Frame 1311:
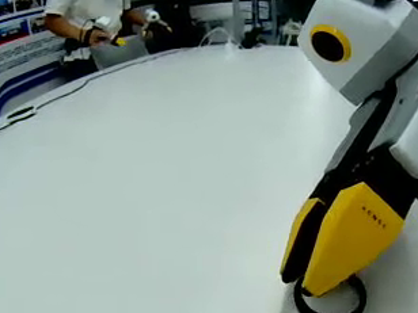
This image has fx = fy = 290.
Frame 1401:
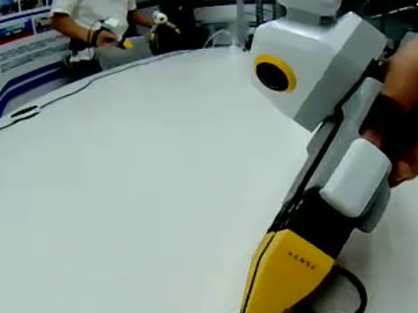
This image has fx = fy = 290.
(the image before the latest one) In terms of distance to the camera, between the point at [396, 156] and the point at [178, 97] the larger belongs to the point at [178, 97].
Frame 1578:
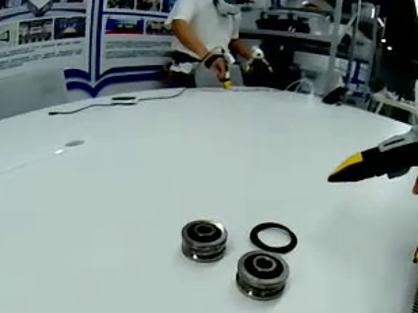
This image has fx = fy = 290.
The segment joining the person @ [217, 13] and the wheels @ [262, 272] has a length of 166.2 cm.
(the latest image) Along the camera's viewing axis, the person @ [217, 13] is 156.9 cm out.
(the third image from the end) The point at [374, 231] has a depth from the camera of 9.8 cm.
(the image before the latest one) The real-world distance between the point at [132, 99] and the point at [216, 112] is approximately 24.5 cm.
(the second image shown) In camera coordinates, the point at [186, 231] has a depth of 21.5 cm.
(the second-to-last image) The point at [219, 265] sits 18.1 cm from the camera.
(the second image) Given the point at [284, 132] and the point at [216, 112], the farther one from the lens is the point at [216, 112].
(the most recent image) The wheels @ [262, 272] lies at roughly 20.1 cm from the camera.
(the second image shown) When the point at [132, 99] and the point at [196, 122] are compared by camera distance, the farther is the point at [132, 99].
